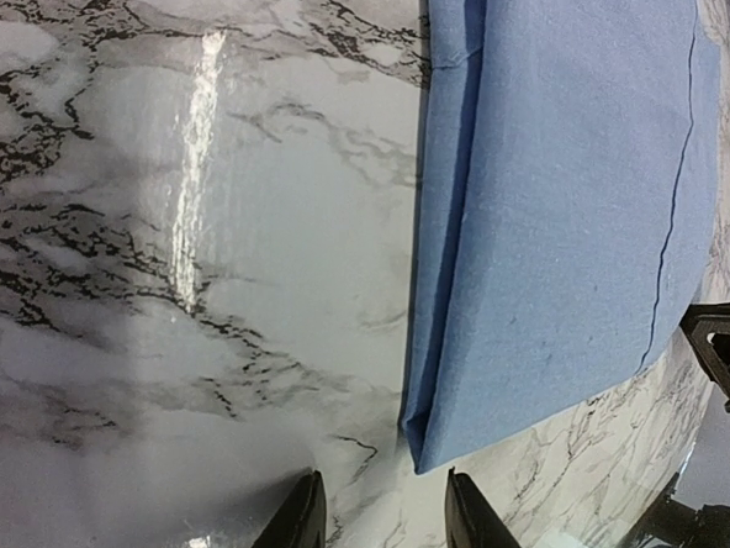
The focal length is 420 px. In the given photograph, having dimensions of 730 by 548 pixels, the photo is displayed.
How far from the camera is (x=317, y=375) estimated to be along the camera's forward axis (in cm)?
9.0

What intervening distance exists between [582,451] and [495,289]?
0.479 feet

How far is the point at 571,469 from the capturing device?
0.604 feet

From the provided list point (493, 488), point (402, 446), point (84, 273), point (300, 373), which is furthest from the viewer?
point (493, 488)

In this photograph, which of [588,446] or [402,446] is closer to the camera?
[402,446]

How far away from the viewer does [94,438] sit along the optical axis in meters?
0.065

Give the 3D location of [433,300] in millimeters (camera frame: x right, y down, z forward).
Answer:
(16, 6, 99)

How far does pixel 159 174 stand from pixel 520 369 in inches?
4.39

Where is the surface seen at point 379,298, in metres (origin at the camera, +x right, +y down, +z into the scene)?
(0.003, 0.006, 0.095)

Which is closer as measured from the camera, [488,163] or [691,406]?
[488,163]

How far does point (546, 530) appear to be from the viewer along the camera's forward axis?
18.8 cm

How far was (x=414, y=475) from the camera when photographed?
0.377 feet

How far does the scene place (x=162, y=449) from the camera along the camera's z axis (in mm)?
73

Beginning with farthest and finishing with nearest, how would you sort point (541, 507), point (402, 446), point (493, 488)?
point (541, 507)
point (493, 488)
point (402, 446)

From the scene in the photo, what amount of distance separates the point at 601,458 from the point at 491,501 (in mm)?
117

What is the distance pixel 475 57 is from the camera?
86mm

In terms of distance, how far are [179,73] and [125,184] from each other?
2.2cm

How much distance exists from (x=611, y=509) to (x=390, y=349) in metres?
0.311

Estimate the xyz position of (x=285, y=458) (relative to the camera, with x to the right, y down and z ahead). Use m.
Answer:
(-0.019, 0.043, 0.089)

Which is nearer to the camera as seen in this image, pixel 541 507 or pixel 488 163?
pixel 488 163

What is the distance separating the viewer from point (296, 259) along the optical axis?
3.25 inches

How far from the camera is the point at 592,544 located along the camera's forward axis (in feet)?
0.869

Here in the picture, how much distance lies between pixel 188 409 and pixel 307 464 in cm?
3.4
